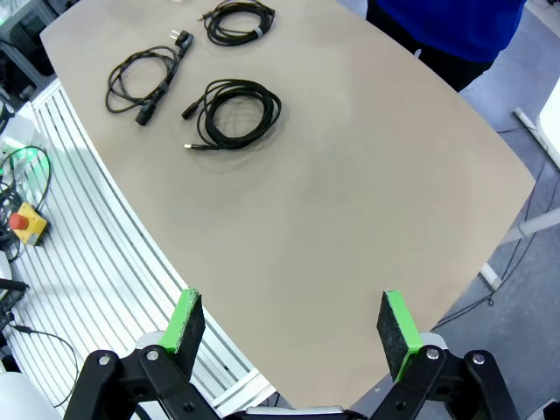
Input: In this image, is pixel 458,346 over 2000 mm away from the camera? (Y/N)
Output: N
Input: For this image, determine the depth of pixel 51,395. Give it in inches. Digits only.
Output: 20.8
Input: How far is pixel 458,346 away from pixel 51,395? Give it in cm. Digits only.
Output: 154.0
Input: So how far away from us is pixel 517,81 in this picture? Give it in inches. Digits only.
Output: 62.4
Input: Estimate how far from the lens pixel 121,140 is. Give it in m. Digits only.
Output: 0.517
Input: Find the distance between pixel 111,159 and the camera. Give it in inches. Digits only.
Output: 20.0
